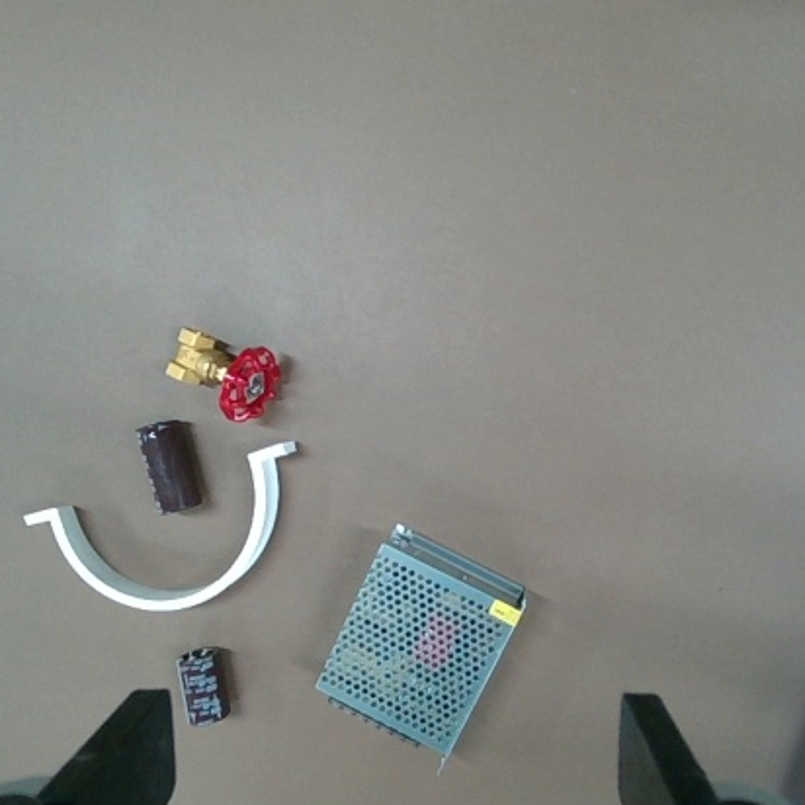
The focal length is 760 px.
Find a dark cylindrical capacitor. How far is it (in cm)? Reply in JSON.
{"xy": [167, 440], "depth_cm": 50.9}
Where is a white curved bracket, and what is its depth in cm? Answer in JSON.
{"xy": [79, 551], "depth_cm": 53.0}
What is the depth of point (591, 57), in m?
0.478
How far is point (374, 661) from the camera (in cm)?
49.1
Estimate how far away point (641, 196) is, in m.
0.482
